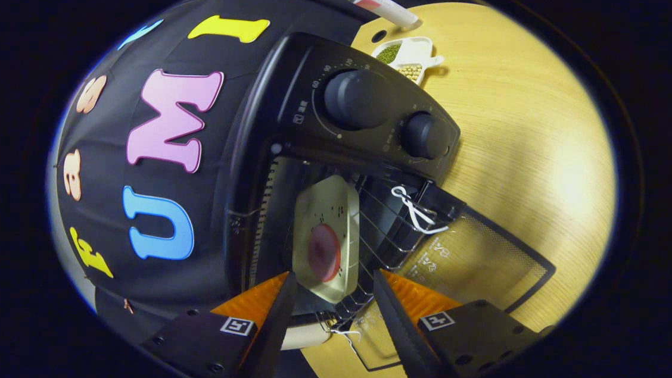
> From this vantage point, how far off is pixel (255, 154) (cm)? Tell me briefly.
It's 8.6 cm away.
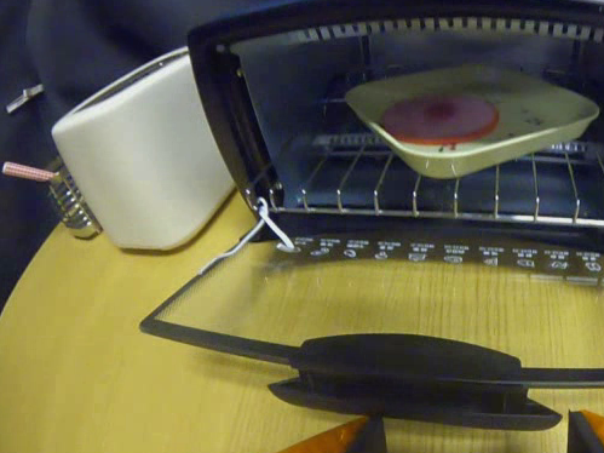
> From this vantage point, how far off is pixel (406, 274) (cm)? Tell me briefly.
It's 25.4 cm away.
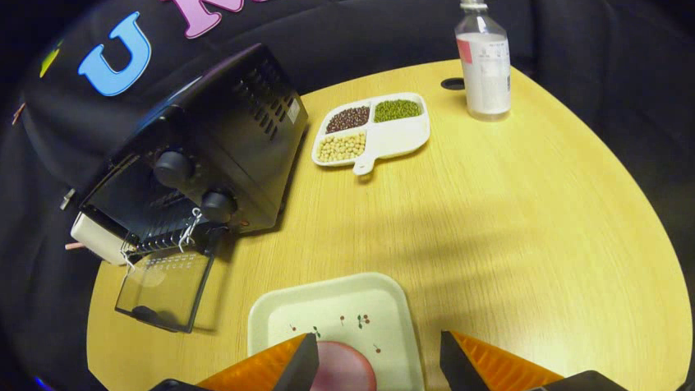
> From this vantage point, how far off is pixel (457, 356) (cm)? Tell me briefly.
It's 10.1 cm away.
